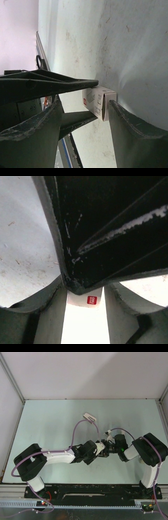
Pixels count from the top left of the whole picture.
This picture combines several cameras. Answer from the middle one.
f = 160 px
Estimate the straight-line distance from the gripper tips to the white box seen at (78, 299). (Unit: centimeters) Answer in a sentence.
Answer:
Measured from the fingertips, the white box seen at (78, 299) is 2.3 centimeters away.
